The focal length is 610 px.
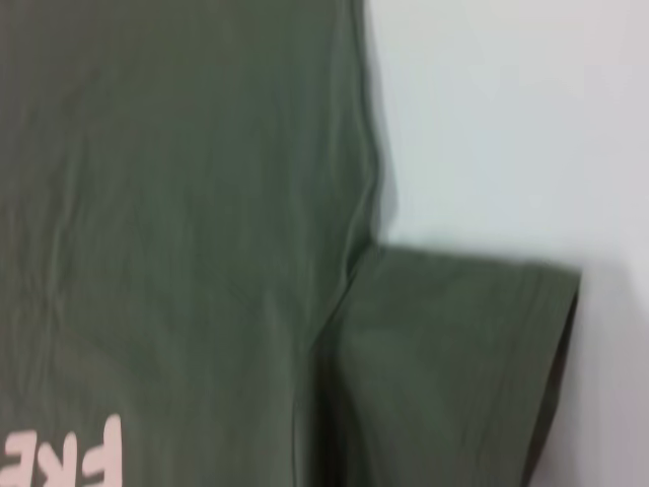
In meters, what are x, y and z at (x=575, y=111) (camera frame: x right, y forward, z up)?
(0.104, 0.264, 0.058)

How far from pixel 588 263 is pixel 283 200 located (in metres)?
0.160

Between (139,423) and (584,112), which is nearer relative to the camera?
(584,112)

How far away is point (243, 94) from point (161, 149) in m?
0.071

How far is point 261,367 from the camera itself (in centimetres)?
30.0

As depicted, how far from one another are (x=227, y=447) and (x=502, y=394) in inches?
5.28

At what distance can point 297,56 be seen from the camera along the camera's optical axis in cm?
37.0

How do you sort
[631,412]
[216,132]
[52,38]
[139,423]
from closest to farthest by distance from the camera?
[631,412]
[139,423]
[216,132]
[52,38]

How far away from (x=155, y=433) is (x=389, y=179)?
0.179 meters

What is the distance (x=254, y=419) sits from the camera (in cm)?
29.1

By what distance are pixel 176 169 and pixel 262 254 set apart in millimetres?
105

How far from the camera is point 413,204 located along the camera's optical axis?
11.50 inches

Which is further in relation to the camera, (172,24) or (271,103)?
(172,24)

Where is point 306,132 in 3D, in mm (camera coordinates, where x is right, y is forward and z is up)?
(-13, 344, 64)

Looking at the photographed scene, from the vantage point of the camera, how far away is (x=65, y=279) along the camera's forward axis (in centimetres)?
41.9

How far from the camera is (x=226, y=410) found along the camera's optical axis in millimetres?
302

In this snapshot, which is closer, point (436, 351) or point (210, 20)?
point (436, 351)

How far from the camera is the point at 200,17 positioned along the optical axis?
17.30 inches

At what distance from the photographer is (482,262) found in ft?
0.861

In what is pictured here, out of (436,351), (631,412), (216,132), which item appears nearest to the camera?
(631,412)

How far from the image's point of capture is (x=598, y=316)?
232 millimetres

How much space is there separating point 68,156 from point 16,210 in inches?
2.47

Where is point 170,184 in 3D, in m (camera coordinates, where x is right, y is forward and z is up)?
(-0.102, 0.393, 0.040)
